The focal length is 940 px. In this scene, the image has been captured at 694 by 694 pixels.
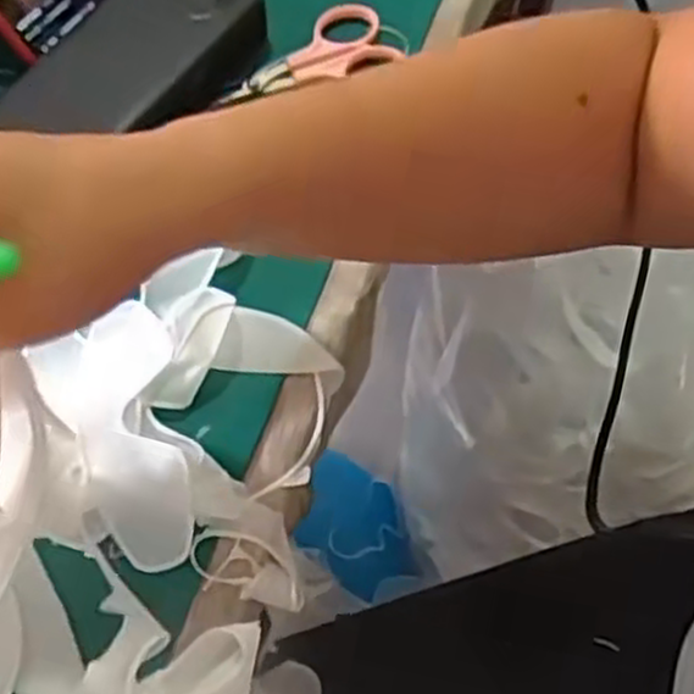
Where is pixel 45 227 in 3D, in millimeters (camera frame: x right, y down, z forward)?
(-84, -32, 264)

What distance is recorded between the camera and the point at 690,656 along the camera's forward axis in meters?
0.453

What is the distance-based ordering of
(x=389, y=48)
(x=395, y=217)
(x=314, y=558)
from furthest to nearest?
(x=314, y=558) → (x=389, y=48) → (x=395, y=217)

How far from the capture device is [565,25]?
38.1 cm

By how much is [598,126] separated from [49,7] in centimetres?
29.0

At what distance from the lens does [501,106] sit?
34.9 centimetres

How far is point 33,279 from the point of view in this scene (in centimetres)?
26.7

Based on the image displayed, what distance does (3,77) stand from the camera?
50.1cm

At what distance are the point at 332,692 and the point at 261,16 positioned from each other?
364 millimetres

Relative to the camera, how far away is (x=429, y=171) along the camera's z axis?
1.147ft

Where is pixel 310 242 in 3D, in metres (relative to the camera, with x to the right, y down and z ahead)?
(-0.014, -0.036, 0.348)

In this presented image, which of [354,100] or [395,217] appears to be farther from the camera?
[395,217]

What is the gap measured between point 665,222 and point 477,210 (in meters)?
0.088

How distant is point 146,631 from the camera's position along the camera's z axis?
337mm

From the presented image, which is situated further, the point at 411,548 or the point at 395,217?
the point at 411,548

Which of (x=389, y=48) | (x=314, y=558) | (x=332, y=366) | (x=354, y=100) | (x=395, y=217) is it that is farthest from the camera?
(x=314, y=558)

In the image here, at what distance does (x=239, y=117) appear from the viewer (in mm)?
309

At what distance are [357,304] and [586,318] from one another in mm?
392

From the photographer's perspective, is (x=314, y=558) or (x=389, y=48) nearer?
(x=389, y=48)

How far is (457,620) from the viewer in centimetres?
52.1

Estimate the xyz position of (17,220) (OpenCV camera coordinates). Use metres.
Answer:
(-0.092, -0.034, 0.262)
